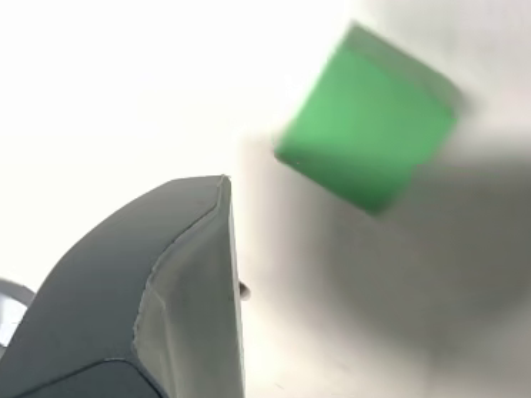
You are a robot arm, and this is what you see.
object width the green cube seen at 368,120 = 1.6 inches
